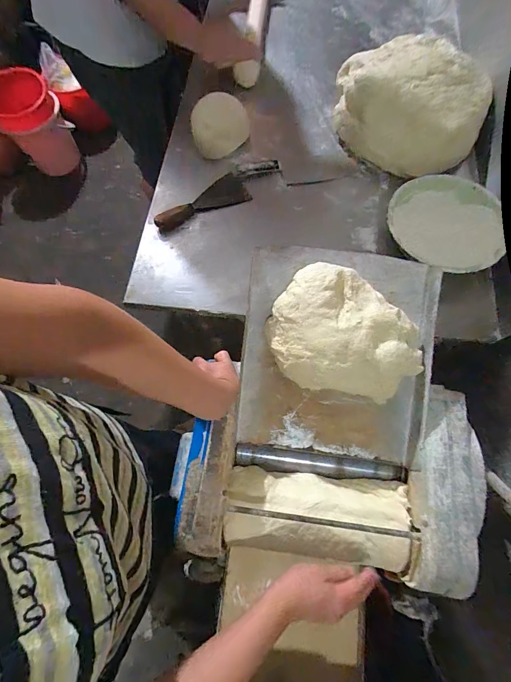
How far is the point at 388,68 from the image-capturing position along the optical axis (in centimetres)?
65.9

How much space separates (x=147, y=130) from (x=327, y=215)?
35.74 inches

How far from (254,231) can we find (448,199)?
37.4 cm

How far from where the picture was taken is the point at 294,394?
57.3 cm

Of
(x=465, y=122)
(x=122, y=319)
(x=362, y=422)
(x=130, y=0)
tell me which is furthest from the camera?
(x=130, y=0)

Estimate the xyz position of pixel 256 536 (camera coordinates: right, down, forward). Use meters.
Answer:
(0.001, 0.307, 0.518)

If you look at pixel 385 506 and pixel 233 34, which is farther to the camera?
pixel 233 34

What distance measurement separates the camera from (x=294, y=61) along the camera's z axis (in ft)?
2.761

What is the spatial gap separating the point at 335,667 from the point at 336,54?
1.453 metres

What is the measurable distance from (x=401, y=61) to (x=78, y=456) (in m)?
0.868

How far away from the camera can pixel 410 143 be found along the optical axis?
0.673 metres

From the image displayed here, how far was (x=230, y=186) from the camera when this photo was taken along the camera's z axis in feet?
2.345

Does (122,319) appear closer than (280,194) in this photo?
Yes

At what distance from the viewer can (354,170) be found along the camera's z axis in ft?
2.349

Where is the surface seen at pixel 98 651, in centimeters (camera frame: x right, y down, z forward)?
(-10.3, 20.3, 21.7)

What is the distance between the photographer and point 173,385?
16.55 inches

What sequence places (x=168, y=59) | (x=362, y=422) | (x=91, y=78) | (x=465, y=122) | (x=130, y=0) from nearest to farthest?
(x=362, y=422) < (x=465, y=122) < (x=130, y=0) < (x=168, y=59) < (x=91, y=78)

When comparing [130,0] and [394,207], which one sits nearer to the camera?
[394,207]

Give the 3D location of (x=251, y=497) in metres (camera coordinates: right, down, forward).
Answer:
(-0.007, 0.250, 0.529)

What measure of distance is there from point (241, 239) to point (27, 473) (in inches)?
22.30

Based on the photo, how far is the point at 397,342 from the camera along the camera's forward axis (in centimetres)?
50.1

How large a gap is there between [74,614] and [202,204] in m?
0.682

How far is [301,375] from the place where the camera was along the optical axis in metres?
0.524
